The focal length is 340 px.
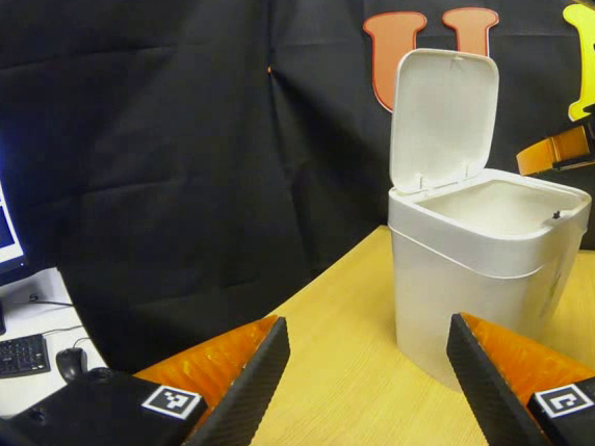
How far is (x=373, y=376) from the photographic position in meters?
0.405

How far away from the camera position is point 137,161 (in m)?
0.697

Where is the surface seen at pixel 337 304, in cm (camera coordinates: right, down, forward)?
(6.6, 16.5, 57.8)

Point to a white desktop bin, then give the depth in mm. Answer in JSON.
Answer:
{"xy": [477, 272], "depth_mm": 247}

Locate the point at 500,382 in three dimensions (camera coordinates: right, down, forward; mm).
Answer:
(59, 61, 80)

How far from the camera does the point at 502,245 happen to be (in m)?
0.222

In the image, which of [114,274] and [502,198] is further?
[114,274]

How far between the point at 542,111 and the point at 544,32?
0.636ft

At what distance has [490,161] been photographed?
59.1cm

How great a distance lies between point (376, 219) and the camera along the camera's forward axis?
2.783ft

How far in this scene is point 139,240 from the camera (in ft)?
2.482

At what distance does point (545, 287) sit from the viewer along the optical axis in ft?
0.858

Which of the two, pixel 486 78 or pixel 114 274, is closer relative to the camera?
pixel 486 78

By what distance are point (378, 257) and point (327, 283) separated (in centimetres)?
14.0

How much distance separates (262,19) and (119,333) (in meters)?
1.013

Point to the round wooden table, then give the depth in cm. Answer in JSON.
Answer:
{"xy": [357, 407], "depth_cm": 36.0}

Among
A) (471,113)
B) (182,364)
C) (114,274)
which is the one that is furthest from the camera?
(114,274)

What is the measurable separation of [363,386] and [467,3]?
821 millimetres

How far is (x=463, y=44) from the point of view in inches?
20.95

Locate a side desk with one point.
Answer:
(5,397)
